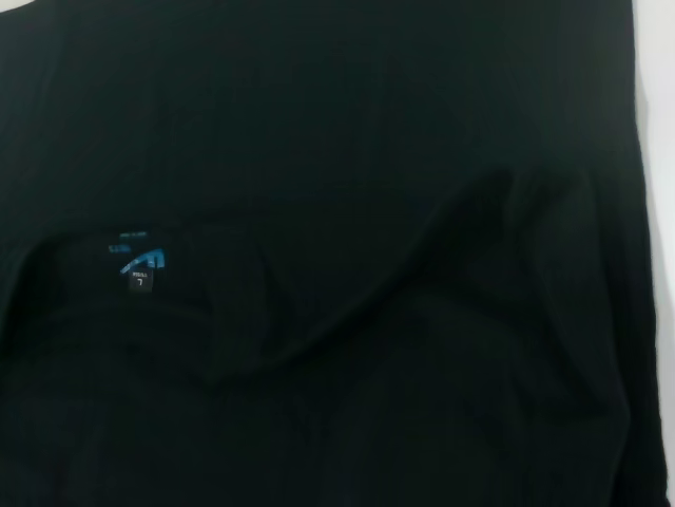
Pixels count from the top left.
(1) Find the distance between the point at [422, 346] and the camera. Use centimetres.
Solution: About 26.6 cm.
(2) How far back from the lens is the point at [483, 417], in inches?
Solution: 9.6 in.
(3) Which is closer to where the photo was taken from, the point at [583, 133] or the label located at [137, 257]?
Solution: That's the point at [583, 133].
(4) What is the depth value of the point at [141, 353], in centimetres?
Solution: About 34.2 cm.
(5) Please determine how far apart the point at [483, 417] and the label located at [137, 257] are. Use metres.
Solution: 0.225 m
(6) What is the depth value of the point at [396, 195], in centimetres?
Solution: The camera is 30.2 cm from the point at [396, 195].
